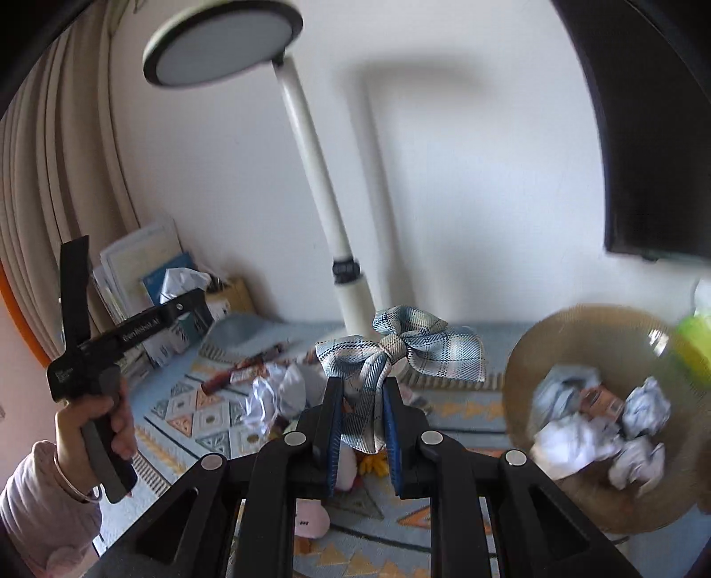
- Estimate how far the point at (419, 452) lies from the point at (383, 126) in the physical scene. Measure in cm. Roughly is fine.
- 36 centimetres
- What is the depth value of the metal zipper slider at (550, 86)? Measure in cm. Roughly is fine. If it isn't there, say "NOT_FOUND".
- NOT_FOUND
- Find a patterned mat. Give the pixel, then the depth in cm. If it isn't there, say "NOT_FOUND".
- (191, 408), 37 centimetres
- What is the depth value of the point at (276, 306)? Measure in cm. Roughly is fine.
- 54 centimetres
